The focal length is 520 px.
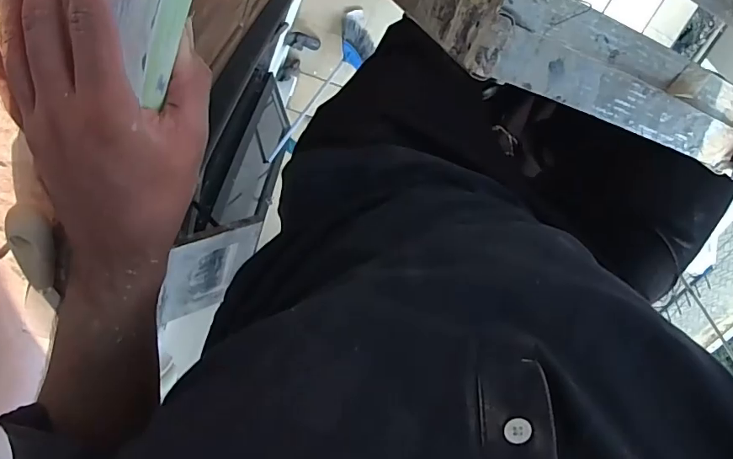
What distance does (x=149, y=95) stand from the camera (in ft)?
0.777

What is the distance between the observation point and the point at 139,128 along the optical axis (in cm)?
20.8

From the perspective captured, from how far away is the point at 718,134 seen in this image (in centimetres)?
36.9

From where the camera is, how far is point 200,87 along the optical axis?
24.9 centimetres

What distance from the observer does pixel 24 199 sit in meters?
0.249

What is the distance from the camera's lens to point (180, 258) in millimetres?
1284

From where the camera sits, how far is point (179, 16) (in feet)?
0.717

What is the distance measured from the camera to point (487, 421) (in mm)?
202

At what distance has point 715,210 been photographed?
471 mm
